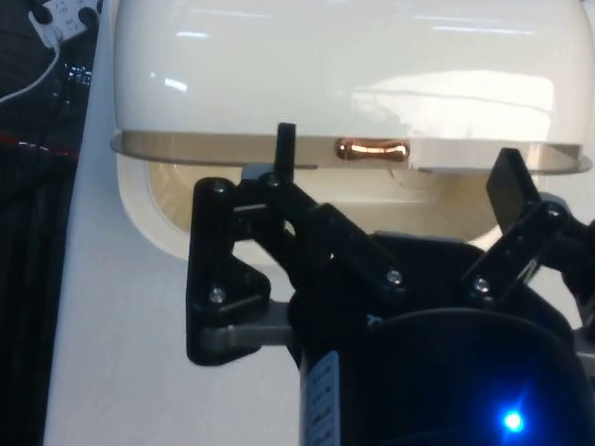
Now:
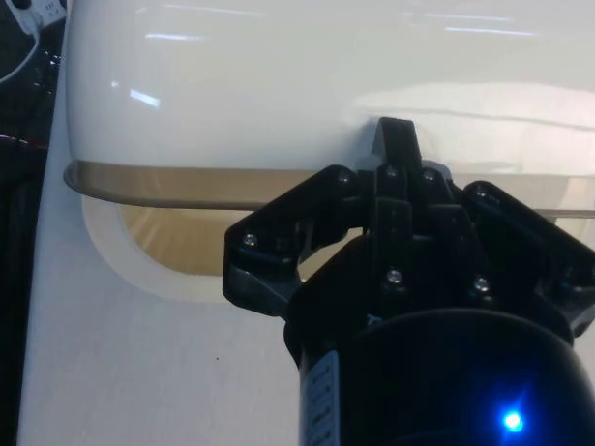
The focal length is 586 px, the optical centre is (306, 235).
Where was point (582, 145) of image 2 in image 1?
[519, 117]
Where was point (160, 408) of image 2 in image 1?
[176, 373]
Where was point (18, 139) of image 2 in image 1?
[38, 146]
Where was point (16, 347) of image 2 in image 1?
[35, 342]
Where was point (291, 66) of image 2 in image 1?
[290, 54]
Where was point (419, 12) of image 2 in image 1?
[387, 12]
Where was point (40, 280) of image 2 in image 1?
[72, 256]
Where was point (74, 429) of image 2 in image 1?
[99, 392]
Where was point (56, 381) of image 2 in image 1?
[85, 348]
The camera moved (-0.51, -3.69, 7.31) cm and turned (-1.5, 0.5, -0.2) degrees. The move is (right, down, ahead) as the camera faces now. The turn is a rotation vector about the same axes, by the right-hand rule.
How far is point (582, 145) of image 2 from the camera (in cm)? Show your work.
Match in image 1: (519, 117)
Lens distortion: small
With the camera's turn undone = (519, 117) rotated by (1.5, -0.5, 0.2) degrees = (515, 102)
Disparity in x = 515 - 582 = -67 px
Pixels from centre = 515 - 306 = 209 px
Depth = (focal length * move right - pixels from centre * move ahead) / disparity = (586 * (-0.51) - 209 * 7.31) / (-67) = (-298.86 - 1527.79) / (-67) = -1826.65 / (-67) = 27.3 cm
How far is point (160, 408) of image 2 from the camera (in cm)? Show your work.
Match in image 1: (176, 373)
Lens distortion: small
With the camera's turn undone = (176, 373) rotated by (1.5, -0.5, 0.2) degrees = (171, 357)
Disparity in y = 357 - 408 = -51 px
Pixels from centre = 357 - 235 = 122 px
Depth = (focal length * move down - pixels from centre * move ahead) / disparity = (586 * (-3.69) - 122 * 7.31) / (-51) = (-2162.34 - 891.82) / (-51) = -3054.16 / (-51) = 59.9 cm
